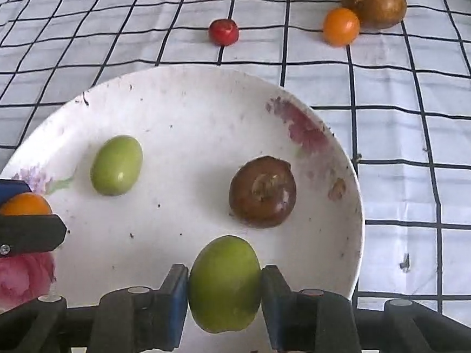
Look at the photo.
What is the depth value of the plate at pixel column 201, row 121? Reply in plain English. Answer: 24.2 cm, roughly.
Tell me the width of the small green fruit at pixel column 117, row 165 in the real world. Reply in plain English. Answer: 2.6 cm, roughly.
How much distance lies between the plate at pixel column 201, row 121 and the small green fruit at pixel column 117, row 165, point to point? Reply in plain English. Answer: Around 5.9 cm, point to point.
